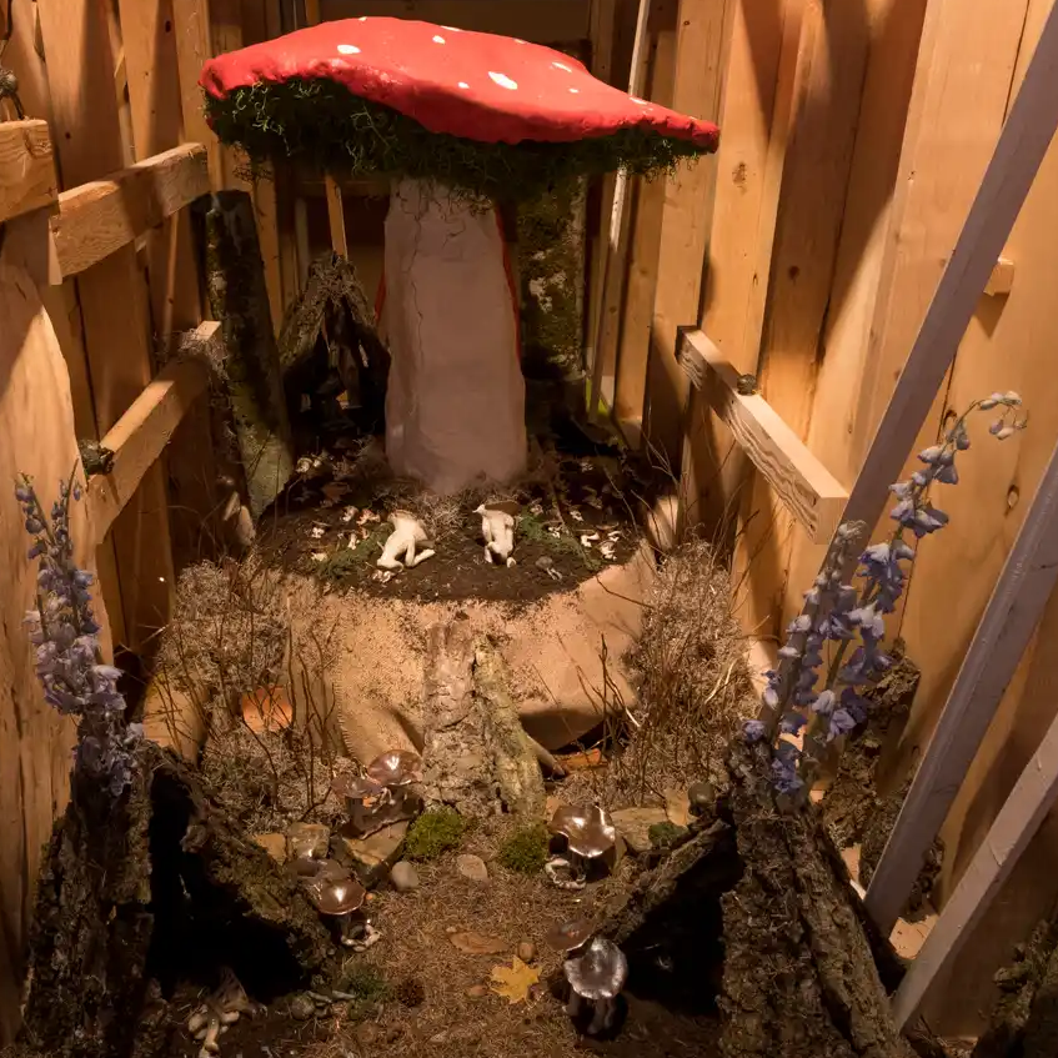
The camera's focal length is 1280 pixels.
(1) Can you estimate how wide the purple flower stalk near [856, 615] actually is?
A: 0.05 m
B: 0.12 m
Solution: B
(2) What's the straight distance from the tree bark piece near [816, 1034] over to the purple flower stalk near [856, 615]?
A: 0.46 m
B: 0.23 m
Solution: A
(3) How far into the scene is the red mushroom cap near [456, 84], counting from the camera?
A: 1.81 m
B: 0.49 m
C: 0.94 m
Solution: A
(4) Before I go further, how long is the red mushroom cap near [456, 84]?
A: 1.43 m
B: 0.74 m
C: 5.36 m
D: 2.77 m
Solution: B
(5) real length of the purple flower stalk near [856, 615]?
A: 0.50 m
B: 0.25 m
C: 0.13 m
D: 0.06 m
Solution: A
(6) how far away is the tree bark piece near [816, 1034] from the camera in this shot
A: 2.69 m
B: 1.36 m
Solution: B
